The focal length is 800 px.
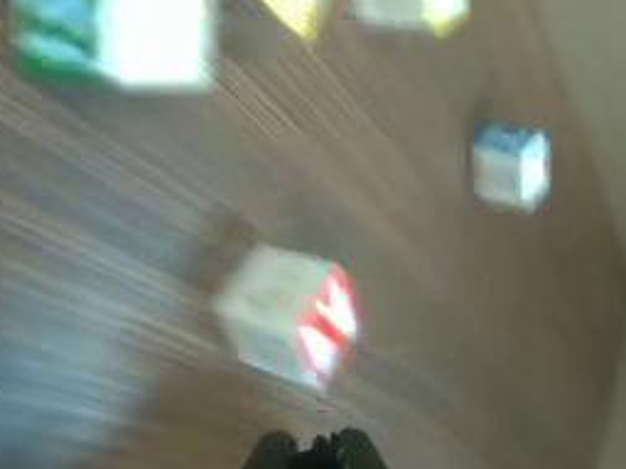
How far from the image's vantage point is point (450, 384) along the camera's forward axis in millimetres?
455

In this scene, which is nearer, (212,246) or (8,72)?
(8,72)

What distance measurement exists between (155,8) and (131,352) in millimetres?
102

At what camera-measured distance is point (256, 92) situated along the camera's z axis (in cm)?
25.1

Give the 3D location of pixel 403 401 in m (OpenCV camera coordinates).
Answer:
(0.045, 0.082, 0.400)

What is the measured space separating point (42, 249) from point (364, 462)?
0.132 m

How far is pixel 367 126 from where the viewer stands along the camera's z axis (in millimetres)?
315

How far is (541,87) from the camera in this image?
1.614 ft

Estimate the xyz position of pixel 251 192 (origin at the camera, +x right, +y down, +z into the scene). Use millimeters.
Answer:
(-20, -14, 260)

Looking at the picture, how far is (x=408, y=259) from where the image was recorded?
1.227 feet

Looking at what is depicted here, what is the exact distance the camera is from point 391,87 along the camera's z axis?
32.7 cm

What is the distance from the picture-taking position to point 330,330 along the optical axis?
0.845ft

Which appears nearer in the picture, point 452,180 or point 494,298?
point 452,180

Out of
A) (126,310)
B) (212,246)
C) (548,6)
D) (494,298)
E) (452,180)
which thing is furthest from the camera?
(494,298)

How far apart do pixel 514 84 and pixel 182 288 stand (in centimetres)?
27.7

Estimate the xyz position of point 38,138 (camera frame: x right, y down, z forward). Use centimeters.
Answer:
(-6.4, -2.3, 18.6)

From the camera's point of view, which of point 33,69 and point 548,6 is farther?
point 548,6

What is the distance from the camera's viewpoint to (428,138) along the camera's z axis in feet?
1.203

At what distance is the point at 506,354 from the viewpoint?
0.532 m

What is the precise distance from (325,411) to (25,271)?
173mm

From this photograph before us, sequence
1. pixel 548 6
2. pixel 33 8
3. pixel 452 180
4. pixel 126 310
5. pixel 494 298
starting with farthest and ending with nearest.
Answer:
pixel 494 298 > pixel 548 6 > pixel 452 180 > pixel 126 310 > pixel 33 8

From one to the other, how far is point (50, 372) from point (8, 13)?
0.291 feet

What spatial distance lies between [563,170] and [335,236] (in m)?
0.307
